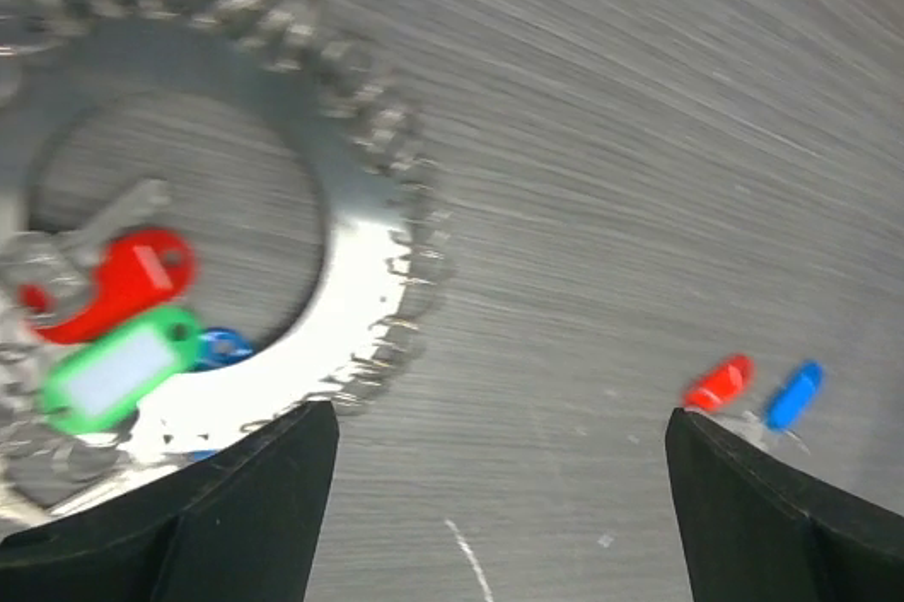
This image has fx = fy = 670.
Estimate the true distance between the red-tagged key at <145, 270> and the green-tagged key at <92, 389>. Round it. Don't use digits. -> Four centimetres.
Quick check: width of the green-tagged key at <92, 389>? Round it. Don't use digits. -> Two centimetres.
